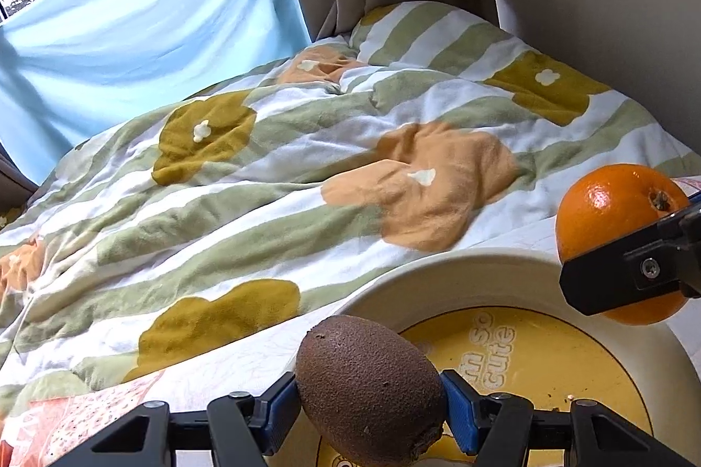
### If the kiwi tows the orange located at 613,200 behind it, which way is the pair heading in the image, right or left?
Left

### If the photo were rotated 180 degrees, which side of the kiwi would the orange located at 613,200 be on, left or right?
Left

### With y measured upward from the image's bottom edge, is the y of the kiwi less than the y of the orange located at 613,200?
Yes

